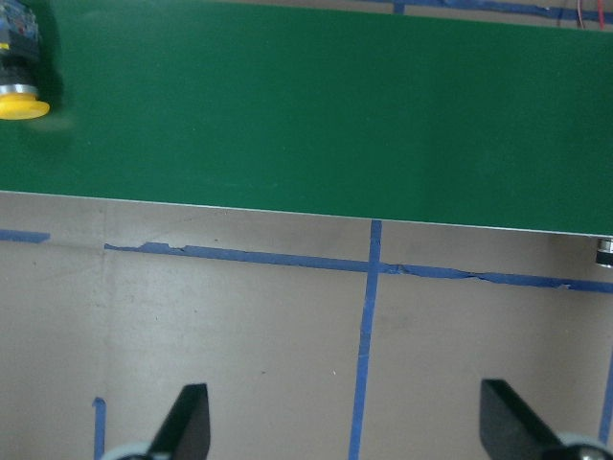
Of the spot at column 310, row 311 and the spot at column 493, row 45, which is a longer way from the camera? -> the spot at column 310, row 311
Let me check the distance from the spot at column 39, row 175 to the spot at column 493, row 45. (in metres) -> 0.353 metres
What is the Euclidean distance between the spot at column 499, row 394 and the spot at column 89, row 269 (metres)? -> 0.389 metres
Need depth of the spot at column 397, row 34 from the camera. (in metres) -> 0.327 metres
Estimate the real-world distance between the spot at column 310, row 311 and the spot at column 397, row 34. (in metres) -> 0.248 metres
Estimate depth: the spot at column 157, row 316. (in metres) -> 0.423 metres
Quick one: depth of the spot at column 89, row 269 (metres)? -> 0.418 metres
